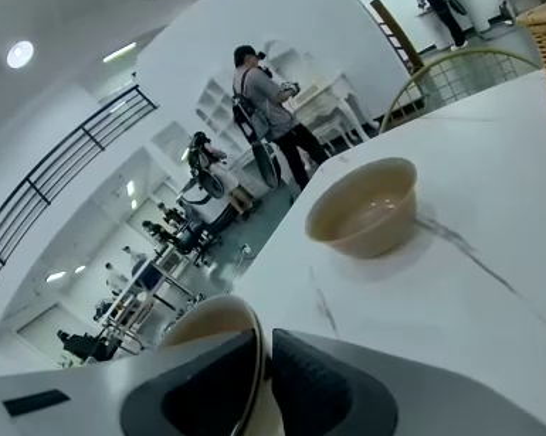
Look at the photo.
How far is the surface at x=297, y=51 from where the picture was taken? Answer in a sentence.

From the viewpoint of this photo, the surface at x=297, y=51 is 2.105 m away.

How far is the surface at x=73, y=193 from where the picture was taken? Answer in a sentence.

From the viewpoint of this photo, the surface at x=73, y=193 is 3.140 m away.

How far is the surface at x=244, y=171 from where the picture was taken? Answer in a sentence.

From the viewpoint of this photo, the surface at x=244, y=171 is 3.455 m away.

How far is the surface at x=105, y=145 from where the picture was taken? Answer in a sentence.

From the viewpoint of this photo, the surface at x=105, y=145 is 3.600 m away.

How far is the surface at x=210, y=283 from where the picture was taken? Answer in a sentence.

From the viewpoint of this photo, the surface at x=210, y=283 is 2.534 m away.

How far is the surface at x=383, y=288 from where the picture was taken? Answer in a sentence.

From the viewpoint of this photo, the surface at x=383, y=288 is 0.157 m away.

